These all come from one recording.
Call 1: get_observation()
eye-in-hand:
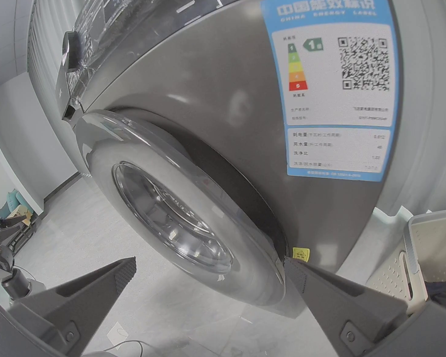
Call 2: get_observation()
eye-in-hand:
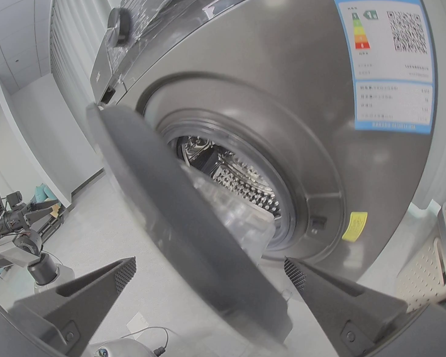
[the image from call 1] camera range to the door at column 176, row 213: 0.469 meters.
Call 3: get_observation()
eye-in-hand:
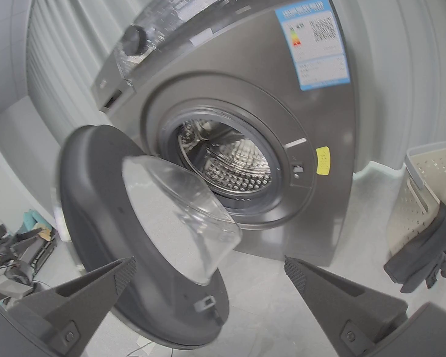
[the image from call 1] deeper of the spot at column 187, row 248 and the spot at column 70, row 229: The spot at column 70, row 229.
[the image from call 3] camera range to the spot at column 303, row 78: 0.180 meters.
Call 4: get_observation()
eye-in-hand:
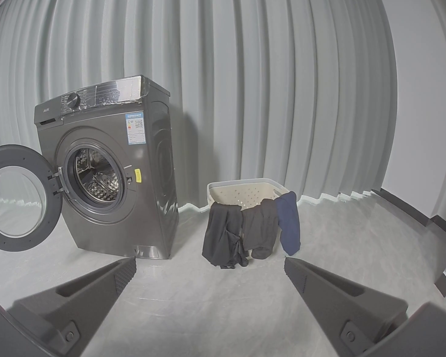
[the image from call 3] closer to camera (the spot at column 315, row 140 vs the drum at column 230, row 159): The spot at column 315, row 140.
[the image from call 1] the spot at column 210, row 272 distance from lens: 0.329 meters.
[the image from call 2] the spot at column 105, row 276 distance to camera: 0.060 meters.
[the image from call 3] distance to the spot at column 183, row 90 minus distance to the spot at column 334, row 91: 0.094 meters.
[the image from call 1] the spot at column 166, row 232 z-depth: 0.425 meters.
